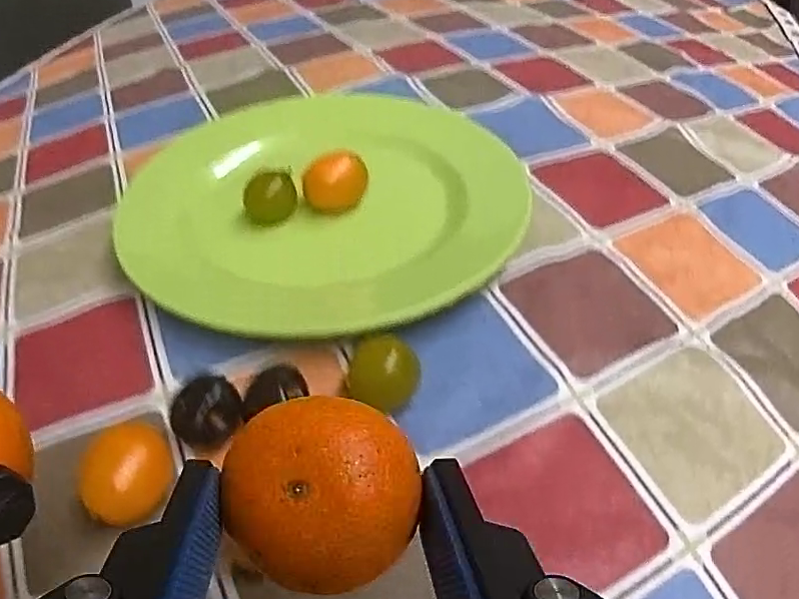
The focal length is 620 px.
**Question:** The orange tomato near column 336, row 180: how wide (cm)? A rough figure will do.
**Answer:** 3 cm

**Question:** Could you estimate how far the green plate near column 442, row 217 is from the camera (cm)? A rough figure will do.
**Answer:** 31 cm

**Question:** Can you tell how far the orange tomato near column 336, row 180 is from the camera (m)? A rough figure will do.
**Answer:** 0.31 m

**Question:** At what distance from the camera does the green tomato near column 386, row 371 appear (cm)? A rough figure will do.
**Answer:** 22 cm

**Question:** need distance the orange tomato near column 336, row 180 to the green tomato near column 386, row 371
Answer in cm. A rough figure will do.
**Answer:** 13 cm

